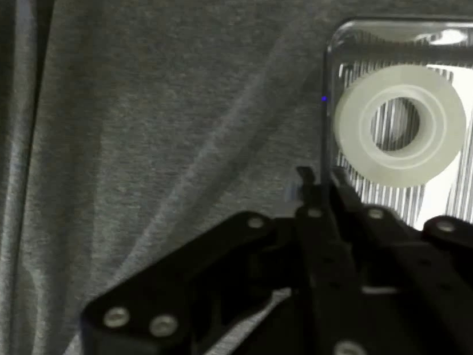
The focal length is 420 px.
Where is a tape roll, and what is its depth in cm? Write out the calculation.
Position in the image: (401, 168)
Edge pixels: (348, 160), (454, 89)
Size in pixels = sqrt((454 - 348)**2 + (160 - 89)**2) = 128 px
Physical size ~ 5.8 cm
Depth = focal length * physical size / size in pixels = 420 * 5.8 / 128 = 19.0 cm
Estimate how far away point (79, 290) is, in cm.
24.5
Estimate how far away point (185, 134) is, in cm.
22.6
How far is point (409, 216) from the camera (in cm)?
22.1
